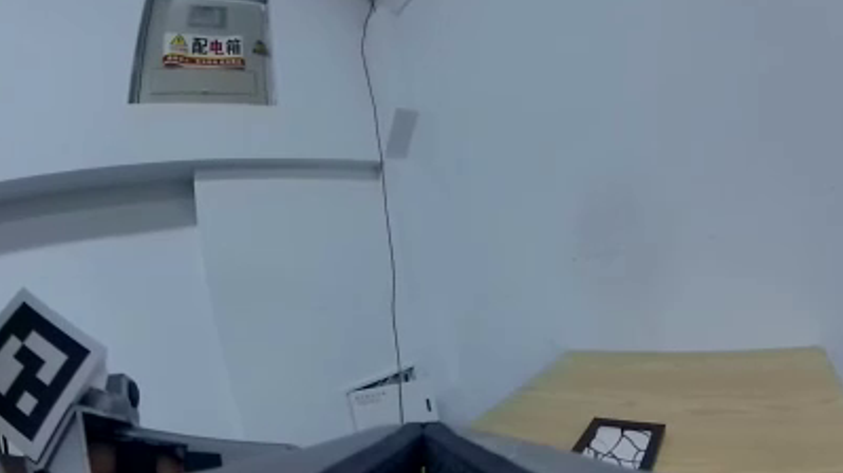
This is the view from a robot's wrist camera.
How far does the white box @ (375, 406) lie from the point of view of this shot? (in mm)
1016
